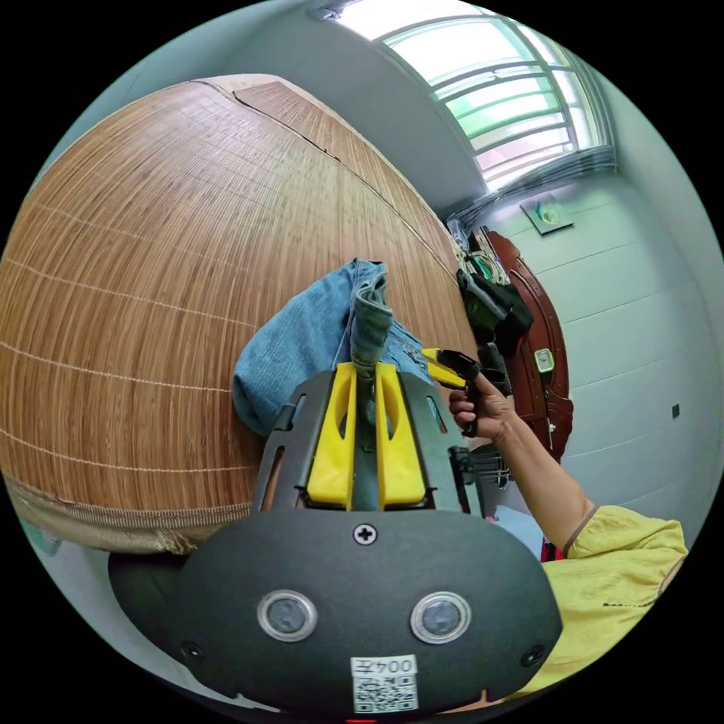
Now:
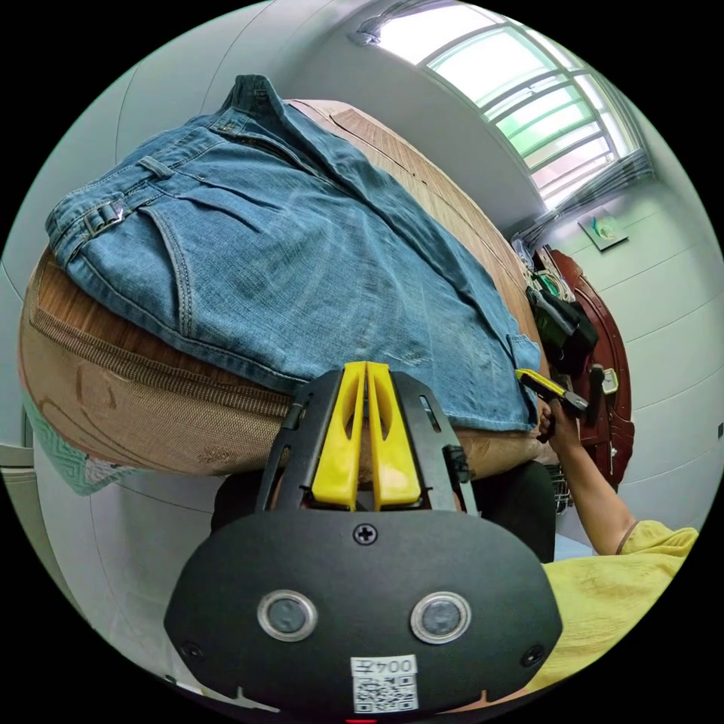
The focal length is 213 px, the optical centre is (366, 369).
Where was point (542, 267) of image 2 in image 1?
[477, 248]
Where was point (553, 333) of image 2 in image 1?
[483, 317]
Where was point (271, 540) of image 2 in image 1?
on the gripper
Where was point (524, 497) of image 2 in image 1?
hidden
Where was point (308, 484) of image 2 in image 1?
on the gripper
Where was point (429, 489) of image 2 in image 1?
on the gripper
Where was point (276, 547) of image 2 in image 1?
on the gripper
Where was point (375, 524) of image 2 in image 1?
on the gripper
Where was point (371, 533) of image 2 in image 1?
on the gripper
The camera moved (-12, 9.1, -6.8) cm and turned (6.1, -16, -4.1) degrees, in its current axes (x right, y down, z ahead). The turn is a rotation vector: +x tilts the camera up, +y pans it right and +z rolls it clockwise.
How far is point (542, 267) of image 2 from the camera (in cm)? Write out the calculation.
Same point in image 1: (477, 248)
Lens distortion: too large to triangulate
Depth: about 155.9 cm
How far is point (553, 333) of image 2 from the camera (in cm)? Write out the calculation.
Same point in image 1: (483, 317)
Lens distortion: too large to triangulate
Depth: about 89.3 cm
